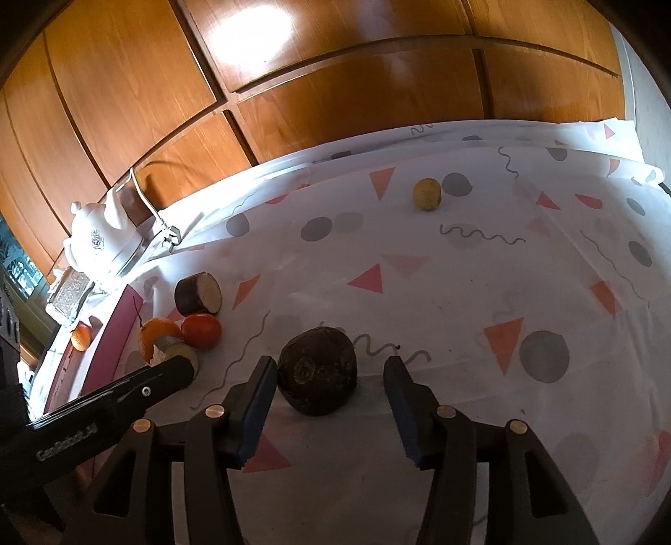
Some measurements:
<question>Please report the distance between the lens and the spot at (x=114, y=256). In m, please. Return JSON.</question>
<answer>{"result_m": 0.357}</answer>
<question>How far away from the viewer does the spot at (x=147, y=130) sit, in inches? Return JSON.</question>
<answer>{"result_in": 12.5}</answer>
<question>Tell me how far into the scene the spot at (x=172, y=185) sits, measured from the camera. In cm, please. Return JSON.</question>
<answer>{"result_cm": 41.1}</answer>
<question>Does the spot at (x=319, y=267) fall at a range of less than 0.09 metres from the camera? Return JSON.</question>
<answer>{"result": false}</answer>
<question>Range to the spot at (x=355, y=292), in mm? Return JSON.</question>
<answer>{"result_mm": 169}</answer>
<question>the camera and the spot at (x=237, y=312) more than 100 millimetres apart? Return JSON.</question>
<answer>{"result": true}</answer>
